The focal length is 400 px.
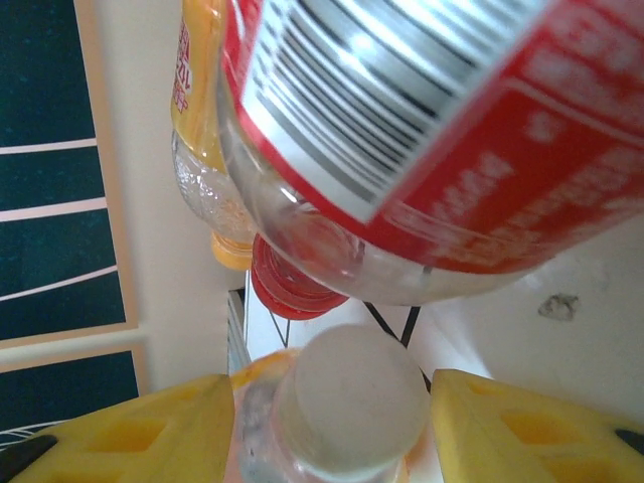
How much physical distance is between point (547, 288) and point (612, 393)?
0.02 m

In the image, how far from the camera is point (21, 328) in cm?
38.3

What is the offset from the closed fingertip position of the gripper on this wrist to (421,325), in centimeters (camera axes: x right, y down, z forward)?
(2.9, -1.0, 2.9)

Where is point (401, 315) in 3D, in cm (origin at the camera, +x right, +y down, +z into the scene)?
(2.6, 2.3, 13.1)

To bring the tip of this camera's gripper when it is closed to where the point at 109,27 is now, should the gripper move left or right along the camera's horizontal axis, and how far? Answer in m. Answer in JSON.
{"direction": "left", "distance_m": 0.154}

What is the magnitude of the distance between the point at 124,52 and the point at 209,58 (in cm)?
24.3

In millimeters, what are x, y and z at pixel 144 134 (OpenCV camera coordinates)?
(-146, -92, 326)

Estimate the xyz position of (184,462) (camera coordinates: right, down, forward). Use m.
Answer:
(-0.022, 0.035, 0.065)

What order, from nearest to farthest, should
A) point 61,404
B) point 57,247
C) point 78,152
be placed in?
point 78,152, point 57,247, point 61,404

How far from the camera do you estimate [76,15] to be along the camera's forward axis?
0.27m

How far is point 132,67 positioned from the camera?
0.30 metres

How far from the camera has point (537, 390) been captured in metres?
0.09

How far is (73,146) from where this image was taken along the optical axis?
31.6cm

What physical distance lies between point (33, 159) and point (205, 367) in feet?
1.01

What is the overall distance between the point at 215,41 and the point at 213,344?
44.1 cm

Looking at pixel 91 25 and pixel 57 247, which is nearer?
pixel 91 25

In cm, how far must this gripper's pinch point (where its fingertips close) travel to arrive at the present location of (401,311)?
4.7

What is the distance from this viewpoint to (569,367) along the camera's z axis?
0.08 metres

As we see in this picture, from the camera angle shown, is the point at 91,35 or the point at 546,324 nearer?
the point at 546,324

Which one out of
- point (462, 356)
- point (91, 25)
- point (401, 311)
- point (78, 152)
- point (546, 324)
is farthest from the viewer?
point (78, 152)

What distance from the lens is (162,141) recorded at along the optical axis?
0.33m

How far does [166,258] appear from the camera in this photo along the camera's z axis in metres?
0.40

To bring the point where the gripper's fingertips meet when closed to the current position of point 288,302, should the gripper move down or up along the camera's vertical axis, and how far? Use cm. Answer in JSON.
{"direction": "up", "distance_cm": 1.9}

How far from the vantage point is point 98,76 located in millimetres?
295

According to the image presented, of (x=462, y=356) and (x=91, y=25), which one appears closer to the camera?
(x=462, y=356)

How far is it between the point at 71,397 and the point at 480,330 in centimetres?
50.2
